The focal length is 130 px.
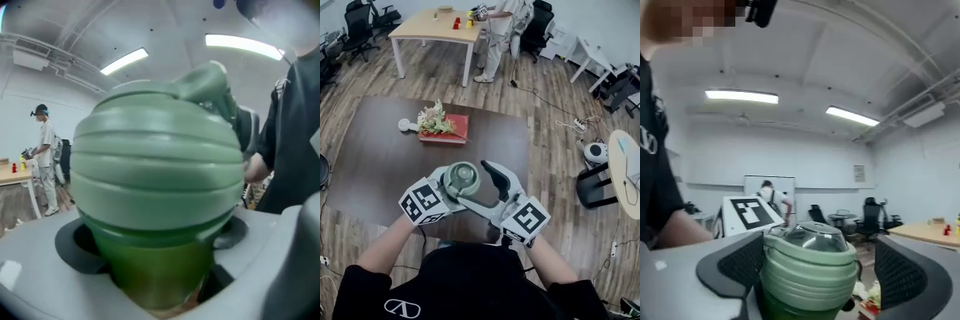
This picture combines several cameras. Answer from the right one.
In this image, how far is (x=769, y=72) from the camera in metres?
2.250

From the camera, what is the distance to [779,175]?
329.9 cm

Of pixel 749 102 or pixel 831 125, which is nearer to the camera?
pixel 749 102

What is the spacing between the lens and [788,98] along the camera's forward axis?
285.9cm

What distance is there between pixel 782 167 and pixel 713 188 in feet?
6.094

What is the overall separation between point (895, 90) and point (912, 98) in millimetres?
612

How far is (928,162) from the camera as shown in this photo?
2134 mm

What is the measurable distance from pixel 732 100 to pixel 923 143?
4832 millimetres

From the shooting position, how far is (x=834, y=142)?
394.7 cm

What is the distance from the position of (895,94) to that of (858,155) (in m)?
2.241

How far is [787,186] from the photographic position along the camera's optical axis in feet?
10.525

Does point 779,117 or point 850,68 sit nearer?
point 850,68

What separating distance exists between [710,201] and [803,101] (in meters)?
3.320

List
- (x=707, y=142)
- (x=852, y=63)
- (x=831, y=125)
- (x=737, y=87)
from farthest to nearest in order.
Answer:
(x=831, y=125)
(x=707, y=142)
(x=737, y=87)
(x=852, y=63)

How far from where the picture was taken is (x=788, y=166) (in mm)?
3413

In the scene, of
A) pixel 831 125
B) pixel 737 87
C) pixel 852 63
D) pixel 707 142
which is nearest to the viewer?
pixel 852 63

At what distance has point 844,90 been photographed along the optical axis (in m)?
2.563

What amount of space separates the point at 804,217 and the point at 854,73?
358.5 centimetres

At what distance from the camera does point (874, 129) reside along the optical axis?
3307 millimetres

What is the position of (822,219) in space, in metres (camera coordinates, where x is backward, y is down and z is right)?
(-3.014, 1.546, 0.568)

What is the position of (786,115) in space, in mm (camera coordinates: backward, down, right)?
(-3416, -1209, -375)

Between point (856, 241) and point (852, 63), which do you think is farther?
point (856, 241)

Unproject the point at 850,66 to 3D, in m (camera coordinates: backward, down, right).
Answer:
(-2.004, -1.796, 0.894)
